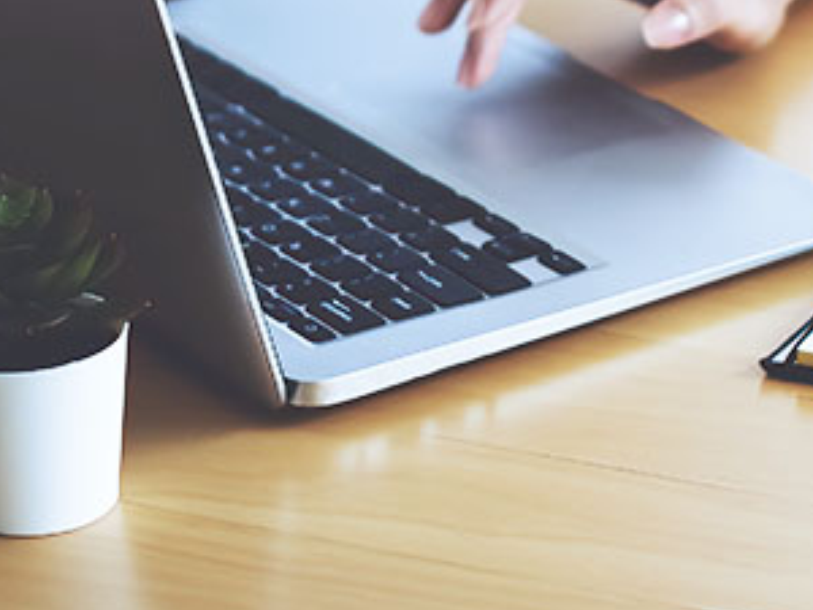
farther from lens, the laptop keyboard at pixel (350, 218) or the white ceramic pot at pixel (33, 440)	the laptop keyboard
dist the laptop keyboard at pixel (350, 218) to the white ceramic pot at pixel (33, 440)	0.18 meters
